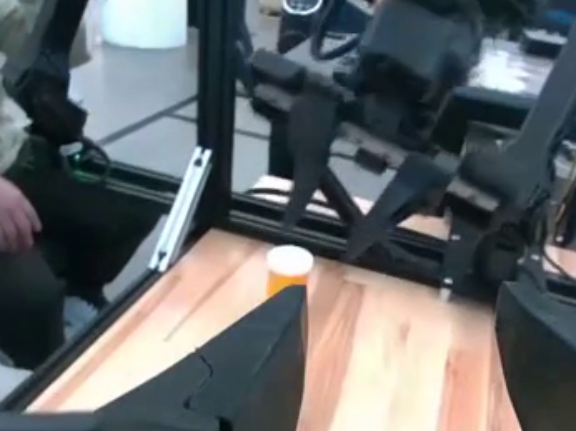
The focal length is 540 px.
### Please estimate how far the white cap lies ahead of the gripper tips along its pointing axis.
40.2 centimetres.

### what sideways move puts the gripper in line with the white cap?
Left 7.8 centimetres.

